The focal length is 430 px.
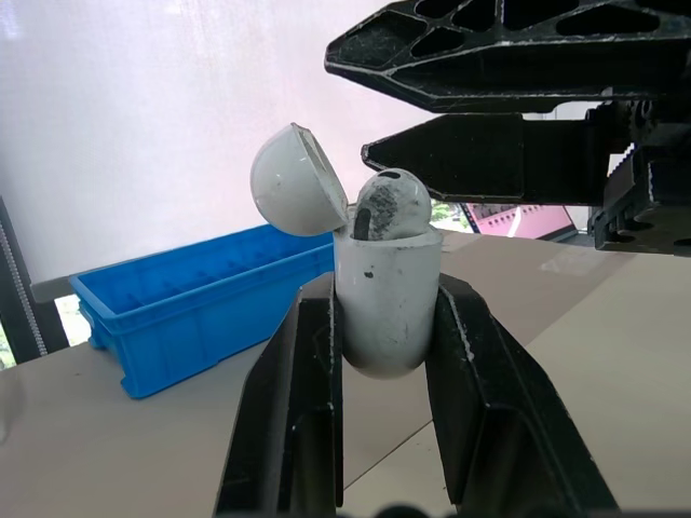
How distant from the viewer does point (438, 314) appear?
0.078 m

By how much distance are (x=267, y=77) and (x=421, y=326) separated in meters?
0.832

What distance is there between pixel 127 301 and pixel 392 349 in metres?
0.537

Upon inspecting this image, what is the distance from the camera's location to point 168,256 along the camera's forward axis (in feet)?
1.866

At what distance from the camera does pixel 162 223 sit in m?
0.720

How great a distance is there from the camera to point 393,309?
0.073 metres

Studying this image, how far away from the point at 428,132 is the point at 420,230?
5.6cm

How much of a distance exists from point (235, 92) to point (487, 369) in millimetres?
815

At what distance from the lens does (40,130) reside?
61.4 centimetres

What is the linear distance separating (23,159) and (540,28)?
742mm

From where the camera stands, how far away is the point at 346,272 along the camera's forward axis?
0.248 ft

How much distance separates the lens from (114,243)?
26.77 inches

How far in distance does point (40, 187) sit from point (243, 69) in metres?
0.391

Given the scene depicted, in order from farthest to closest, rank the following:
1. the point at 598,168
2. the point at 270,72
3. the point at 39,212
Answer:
the point at 270,72
the point at 39,212
the point at 598,168

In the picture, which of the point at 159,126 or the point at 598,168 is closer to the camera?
the point at 598,168

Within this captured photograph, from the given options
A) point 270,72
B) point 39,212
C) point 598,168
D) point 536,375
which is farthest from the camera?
point 270,72

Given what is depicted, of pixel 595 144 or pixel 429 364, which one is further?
pixel 595 144

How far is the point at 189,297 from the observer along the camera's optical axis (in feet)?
1.370

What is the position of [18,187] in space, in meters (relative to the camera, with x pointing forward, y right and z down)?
(0.606, -0.470, -0.101)

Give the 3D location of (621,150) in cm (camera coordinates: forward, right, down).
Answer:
(10.8, 7.1, -2.8)

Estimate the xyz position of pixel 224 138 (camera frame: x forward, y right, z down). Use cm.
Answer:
(77.7, -22.2, -21.8)

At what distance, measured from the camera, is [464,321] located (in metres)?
0.071

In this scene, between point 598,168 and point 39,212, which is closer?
point 598,168
